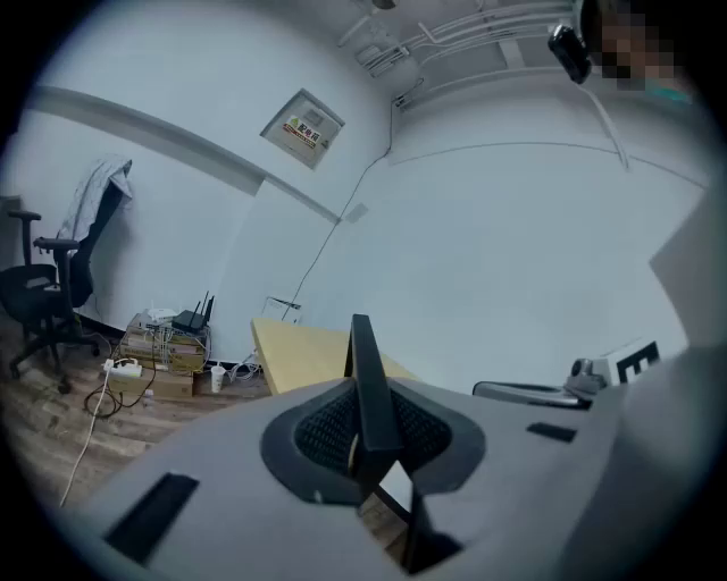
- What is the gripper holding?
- Nothing that can be seen.
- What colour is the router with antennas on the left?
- The router is black.
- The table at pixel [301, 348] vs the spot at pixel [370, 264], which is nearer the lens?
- the table at pixel [301, 348]
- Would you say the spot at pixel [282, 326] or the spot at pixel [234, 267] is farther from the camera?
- the spot at pixel [234, 267]
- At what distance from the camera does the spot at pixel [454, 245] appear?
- about 30.4 in
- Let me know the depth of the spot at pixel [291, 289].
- about 49.7 in
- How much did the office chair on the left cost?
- Can't tell from the photo.
